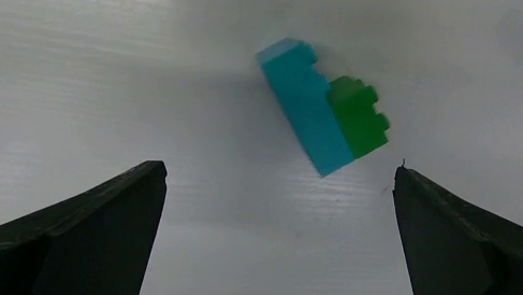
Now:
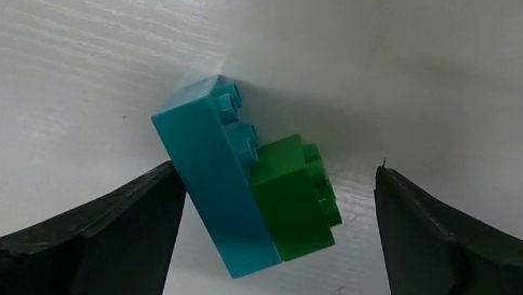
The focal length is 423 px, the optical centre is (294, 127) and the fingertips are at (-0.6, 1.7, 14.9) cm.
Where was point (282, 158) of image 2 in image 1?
[345, 88]
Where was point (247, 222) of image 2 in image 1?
[330, 132]
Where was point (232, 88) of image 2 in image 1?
[307, 43]
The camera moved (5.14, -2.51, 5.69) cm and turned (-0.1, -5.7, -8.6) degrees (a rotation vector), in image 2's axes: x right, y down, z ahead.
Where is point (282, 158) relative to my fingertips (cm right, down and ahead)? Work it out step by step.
In image 1: (345, 88)
Lens distortion: small
Corrected for the turn = (345, 88) rotated by (0.1, 5.7, 8.6) degrees = (394, 98)
Disparity in x = 394 − 282 = 112 px
Pixels from centre = 394 − 294 = 100 px
Depth = (focal length × move right − pixels from centre × move ahead) ÷ disparity = (423 × 5.14 − 100 × 5.69) ÷ 112 = (2174.22 − 569) ÷ 112 = 1605.22 ÷ 112 = 14.3 cm
Right of the camera = (x − centre x) × depth ÷ focal length = (282 − 294) × 14.3 ÷ 423 = -0.4 cm
Down from the camera = (y − centre y) × depth ÷ focal length = (158 − 127) × 14.3 ÷ 423 = 1.0 cm
From the fingertips = (right, down, depth) − fingertips = (-0.4, 1.0, 14.3) − (-0.6, 1.7, 14.9) = (0.2, -0.7, -0.6) cm
Would the fingertips close on that exact spot? yes
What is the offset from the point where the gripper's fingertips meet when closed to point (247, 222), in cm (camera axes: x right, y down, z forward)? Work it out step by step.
In image 1: (330, 132)
Lens distortion: small
Corrected for the turn = (330, 132) rotated by (0.1, 5.7, 8.6) degrees = (372, 140)
Disparity in x = 372 − 247 = 125 px
Pixels from centre = 372 − 294 = 78 px
Depth = (focal length × move right − pixels from centre × move ahead) ÷ disparity = (423 × 5.14 − 78 × 5.69) ÷ 125 = (2174.22 − 443.82) ÷ 125 = 1730.4 ÷ 125 = 13.8 cm
Right of the camera = (x − centre x) × depth ÷ focal length = (247 − 294) × 13.8 ÷ 423 = -1.5 cm
Down from the camera = (y − centre y) × depth ÷ focal length = (222 − 127) × 13.8 ÷ 423 = 3.1 cm
From the fingertips = (right, down, depth) − fingertips = (-1.5, 3.1, 13.8) − (-0.6, 1.7, 14.9) = (-0.9, 1.4, -1.1) cm
Would the fingertips close on that exact spot? yes
